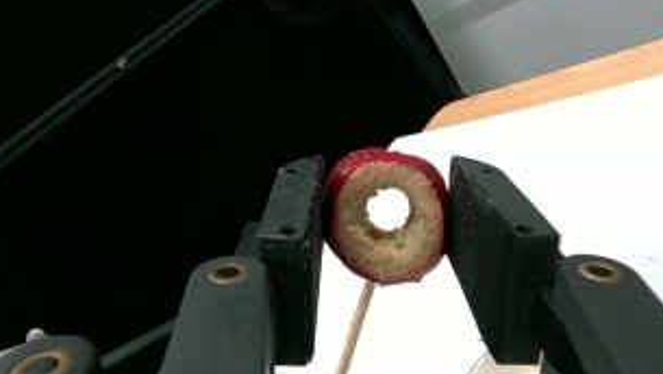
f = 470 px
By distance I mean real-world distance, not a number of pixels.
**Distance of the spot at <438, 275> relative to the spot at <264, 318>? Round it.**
0.31 m

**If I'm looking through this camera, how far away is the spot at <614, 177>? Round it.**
0.30 m

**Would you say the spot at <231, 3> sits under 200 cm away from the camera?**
yes

